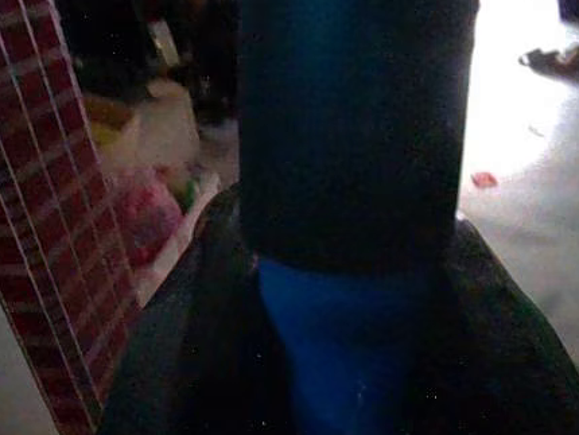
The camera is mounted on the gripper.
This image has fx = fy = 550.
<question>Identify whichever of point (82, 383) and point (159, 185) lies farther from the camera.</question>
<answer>point (159, 185)</answer>
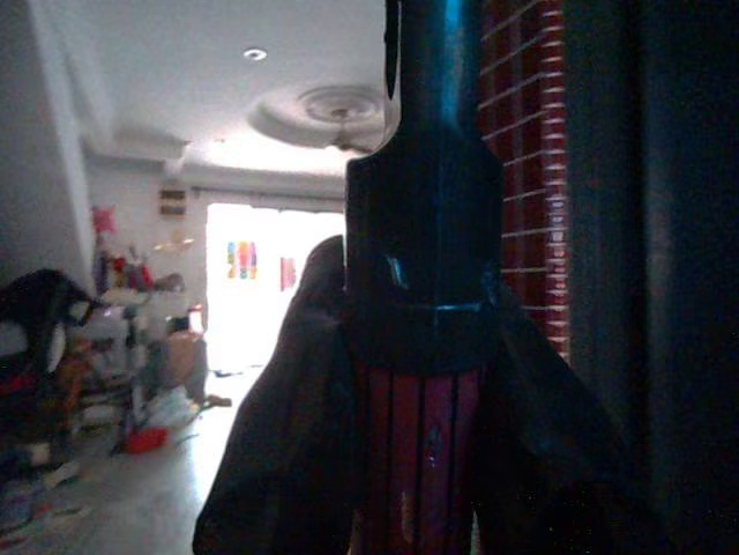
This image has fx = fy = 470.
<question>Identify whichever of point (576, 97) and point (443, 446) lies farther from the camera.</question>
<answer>point (576, 97)</answer>
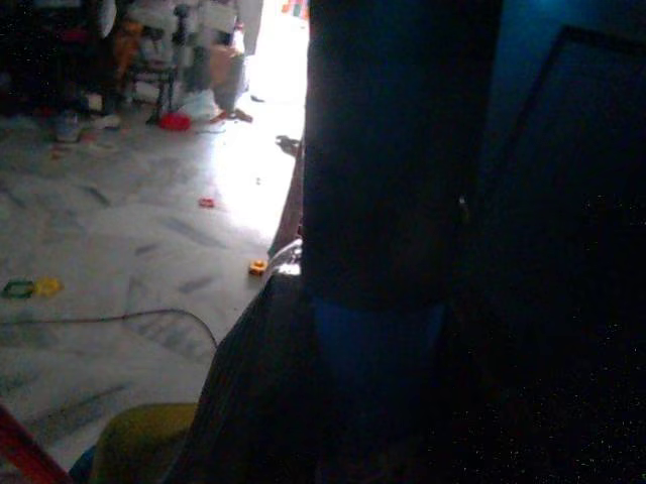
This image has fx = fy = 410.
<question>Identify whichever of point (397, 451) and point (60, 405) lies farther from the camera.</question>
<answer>point (60, 405)</answer>
